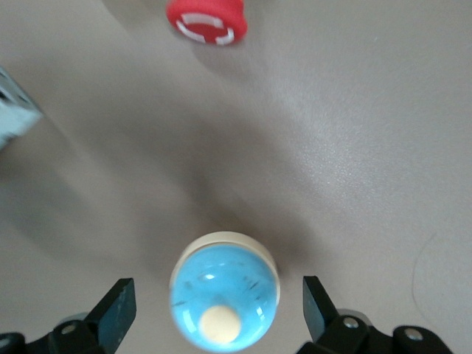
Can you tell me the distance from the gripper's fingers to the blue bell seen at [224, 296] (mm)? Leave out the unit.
32
